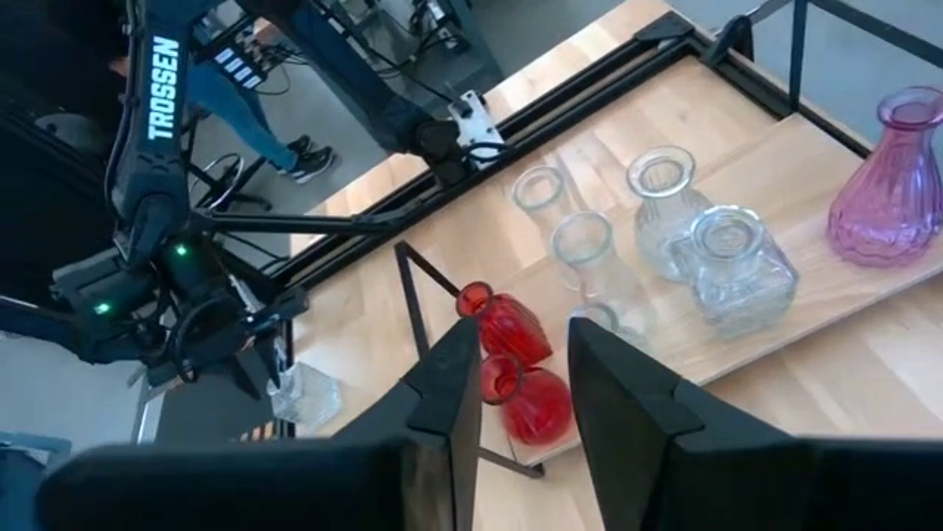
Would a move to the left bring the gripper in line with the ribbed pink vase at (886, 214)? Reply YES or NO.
NO

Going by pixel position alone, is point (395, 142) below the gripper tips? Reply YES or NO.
NO

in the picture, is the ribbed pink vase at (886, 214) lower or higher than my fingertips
higher

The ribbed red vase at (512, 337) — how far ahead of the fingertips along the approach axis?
29.0 centimetres

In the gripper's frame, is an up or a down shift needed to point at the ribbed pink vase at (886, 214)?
down

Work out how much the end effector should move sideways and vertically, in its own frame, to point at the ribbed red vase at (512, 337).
2.7 centimetres right / 16.0 centimetres down

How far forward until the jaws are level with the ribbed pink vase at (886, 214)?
23.9 centimetres

